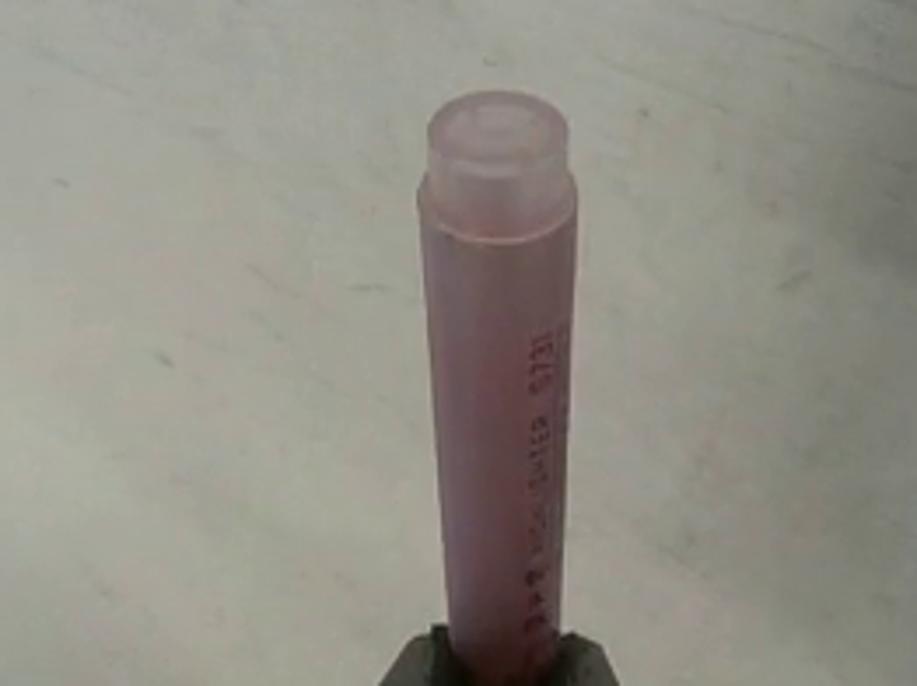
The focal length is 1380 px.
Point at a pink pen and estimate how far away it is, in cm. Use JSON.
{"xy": [502, 187], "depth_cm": 9.8}
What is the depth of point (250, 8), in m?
0.251
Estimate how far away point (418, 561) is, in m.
0.285
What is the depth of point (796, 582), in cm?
22.4
